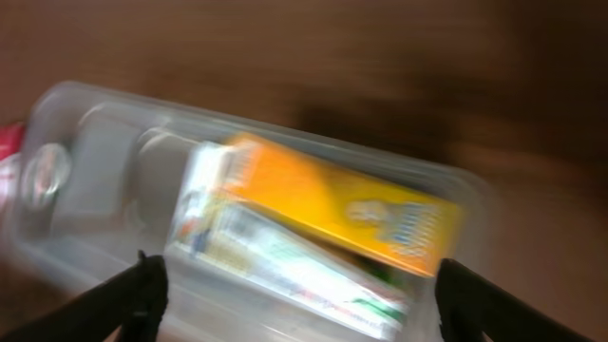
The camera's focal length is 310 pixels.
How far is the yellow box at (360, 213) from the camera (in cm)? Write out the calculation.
Real span ≈ 13.2 cm
Endpoints: (230, 169), (448, 243)
Span in the image = sqrt((448 - 230)^2 + (243 - 169)^2) = 230 px
Depth = focal length * real span / span in the image = 310 * 13.2 / 230 = 17.8 cm
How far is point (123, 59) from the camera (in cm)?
34.4
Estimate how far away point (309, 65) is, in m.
0.282
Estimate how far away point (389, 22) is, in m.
0.266
